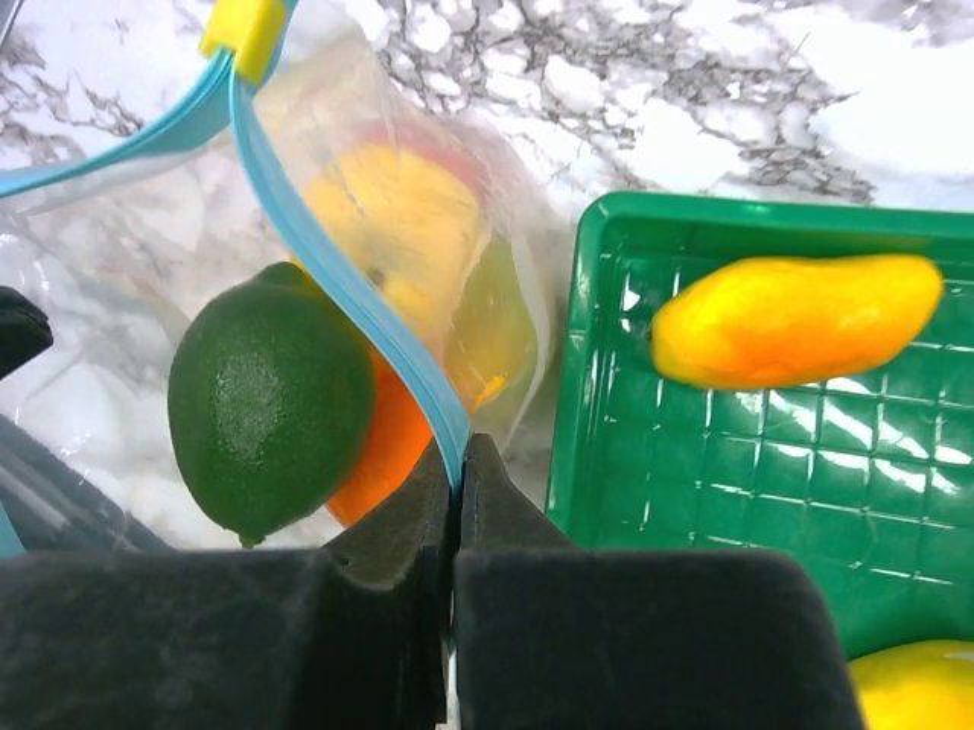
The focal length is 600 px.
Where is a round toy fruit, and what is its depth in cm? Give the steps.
Pixel: (271, 384)
Edges: (191, 327), (341, 482)
Apparent span = √((341 - 191)² + (482 - 327)²) = 216 px
Physical span ≈ 6.9 cm
Distance = focal length · physical span / apparent span = 600 · 6.9 / 216 = 19.2 cm
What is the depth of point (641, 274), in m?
0.313
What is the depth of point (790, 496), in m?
0.296
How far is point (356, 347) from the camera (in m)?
0.196
